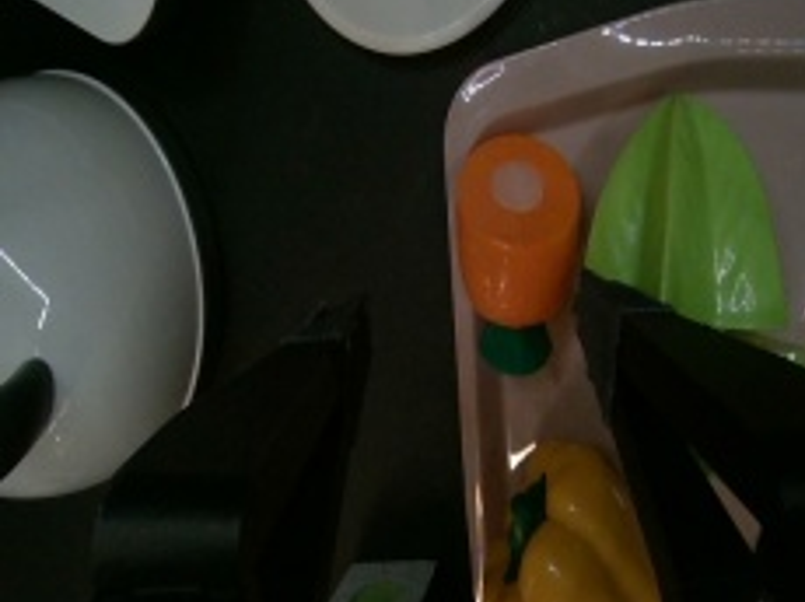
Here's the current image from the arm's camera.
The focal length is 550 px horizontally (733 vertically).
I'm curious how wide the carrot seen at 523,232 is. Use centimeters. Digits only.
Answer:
3.3
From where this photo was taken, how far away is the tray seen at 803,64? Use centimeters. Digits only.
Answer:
14.4
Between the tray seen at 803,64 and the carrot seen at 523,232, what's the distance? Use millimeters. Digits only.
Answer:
81
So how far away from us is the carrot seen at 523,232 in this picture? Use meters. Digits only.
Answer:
0.150
